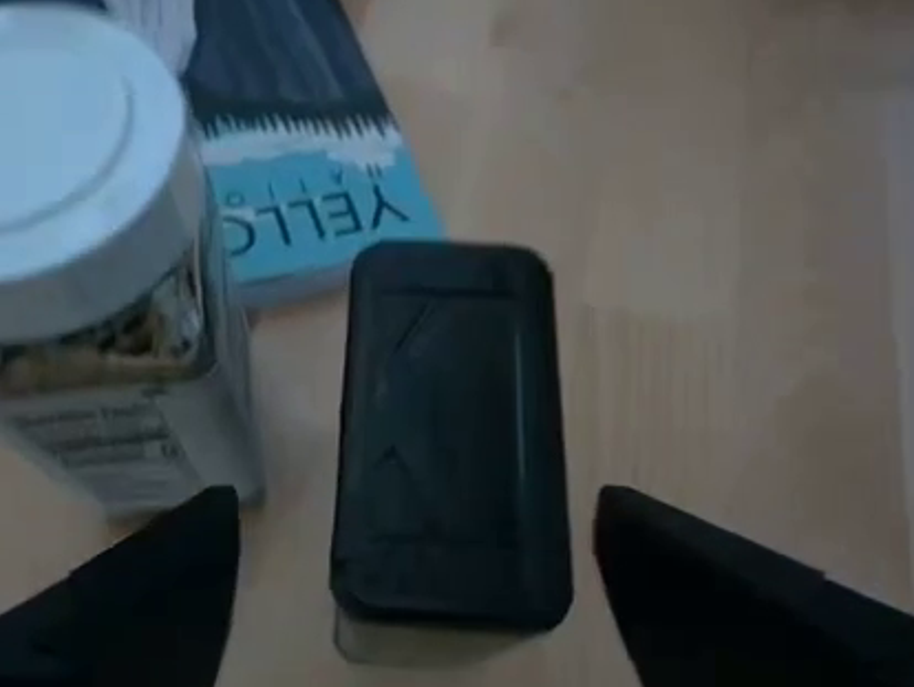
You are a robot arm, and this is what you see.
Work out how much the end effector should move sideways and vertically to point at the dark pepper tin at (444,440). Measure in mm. 2 to the right, then 16 up
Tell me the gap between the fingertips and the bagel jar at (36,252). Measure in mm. 64
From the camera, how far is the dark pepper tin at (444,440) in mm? 95
